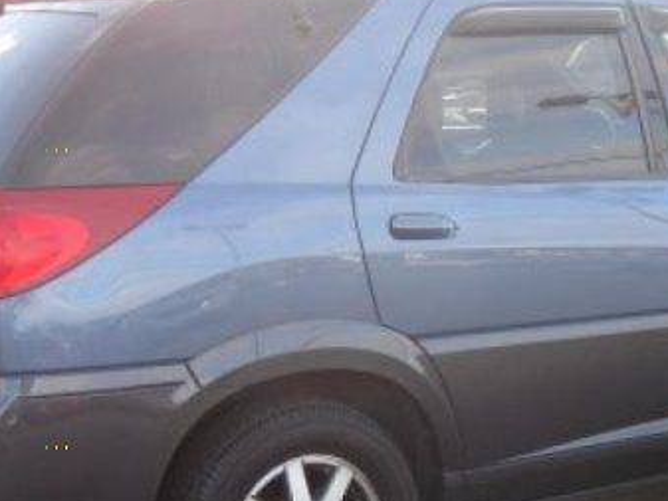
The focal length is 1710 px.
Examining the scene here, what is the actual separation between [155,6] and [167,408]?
1.05 metres

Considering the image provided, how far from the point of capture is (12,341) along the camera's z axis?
13.4 ft

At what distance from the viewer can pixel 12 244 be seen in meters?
4.11

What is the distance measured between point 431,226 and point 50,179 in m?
1.04

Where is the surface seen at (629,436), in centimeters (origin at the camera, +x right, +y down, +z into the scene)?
(88, 55, 503)

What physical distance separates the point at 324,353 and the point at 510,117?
0.98 m

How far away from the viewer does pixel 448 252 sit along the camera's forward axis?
462cm

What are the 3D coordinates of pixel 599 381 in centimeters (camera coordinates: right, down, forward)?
(77, 38, 492)

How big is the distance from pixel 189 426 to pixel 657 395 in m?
1.56

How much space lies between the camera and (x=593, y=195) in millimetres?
4948

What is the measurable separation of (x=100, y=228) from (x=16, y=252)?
21 cm

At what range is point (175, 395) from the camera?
13.8 ft

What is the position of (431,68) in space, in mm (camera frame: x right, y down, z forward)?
(270, -504, 4763)

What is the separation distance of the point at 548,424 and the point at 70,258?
151 cm

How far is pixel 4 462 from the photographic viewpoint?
409 centimetres

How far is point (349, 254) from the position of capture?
446 cm

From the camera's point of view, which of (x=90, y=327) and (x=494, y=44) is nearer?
(x=90, y=327)

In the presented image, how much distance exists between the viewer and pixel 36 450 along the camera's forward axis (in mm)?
4103

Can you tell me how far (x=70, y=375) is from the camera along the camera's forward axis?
4116 mm
